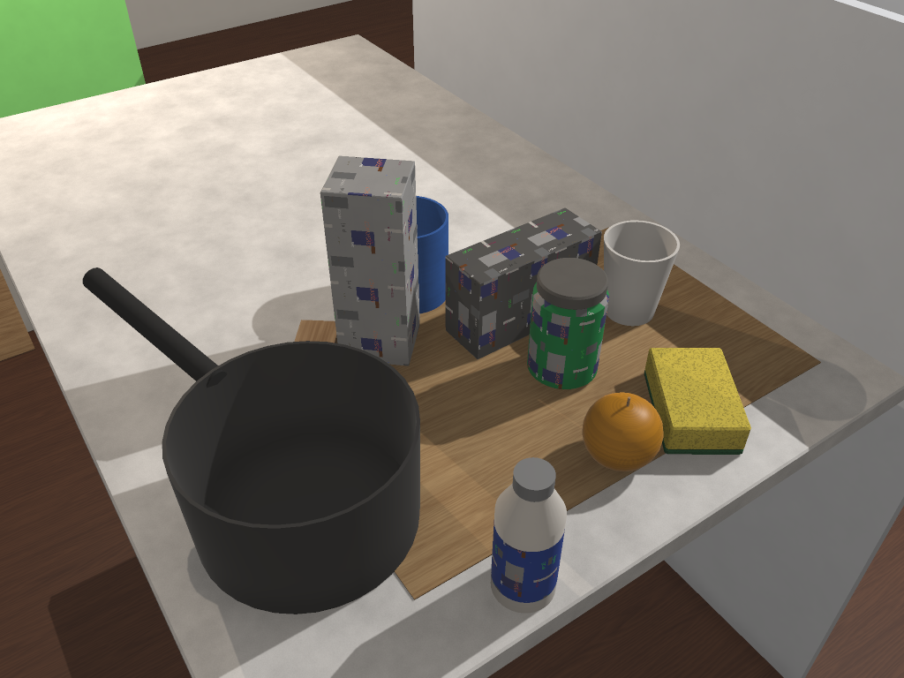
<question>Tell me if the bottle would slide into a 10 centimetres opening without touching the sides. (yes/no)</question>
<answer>Yes.</answer>
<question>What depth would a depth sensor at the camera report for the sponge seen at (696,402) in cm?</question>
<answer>77.8</answer>
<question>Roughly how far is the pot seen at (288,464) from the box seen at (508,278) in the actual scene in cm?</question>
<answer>28.3</answer>
